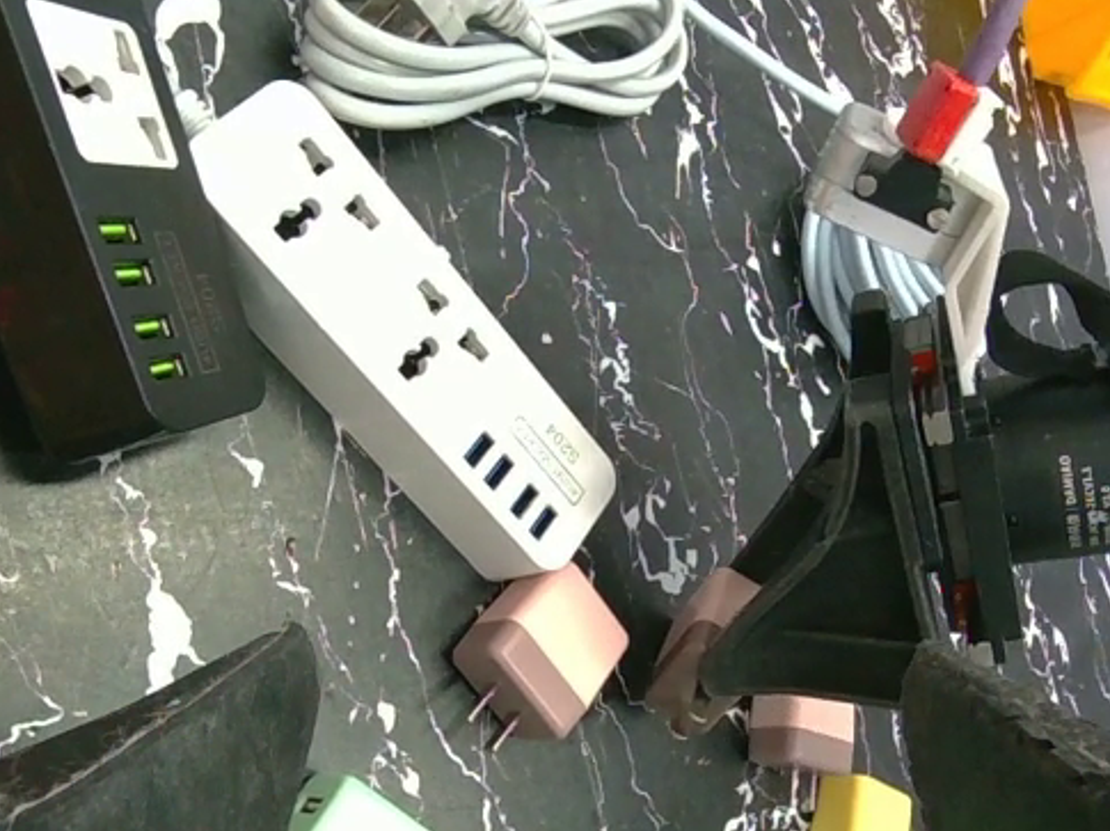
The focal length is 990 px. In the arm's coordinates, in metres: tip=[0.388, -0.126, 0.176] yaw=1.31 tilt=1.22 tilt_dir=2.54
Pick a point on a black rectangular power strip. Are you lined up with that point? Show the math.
Black rectangular power strip: pixel (17, 49)
Where the gripper would land if lowered straight down: (204, 686)
Offset right in the picture ≈ -0.072 m
Offset up in the picture ≈ 0.124 m
Picture right, in the arm's axes = (cos(yaw), sin(yaw)) = (cos(1.31), sin(1.31)) = (0.258, 0.966)
Picture up, in the arm's axes = (-sin(yaw), cos(yaw)) = (-0.966, 0.258)
Move = offset right * picture right + offset up * picture up = -0.072 * (0.258, 0.966) + 0.124 * (-0.966, 0.258) = (-0.138, -0.038) m
New position = tip + move = (0.388, -0.126) + (-0.138, -0.038) = (0.250, -0.164) m
Length of the move = sqrt((-0.138)^2 + (-0.038)^2) = 0.143 m
Lined up (within 0.02 m)? 0.143 >= 0.02, so no
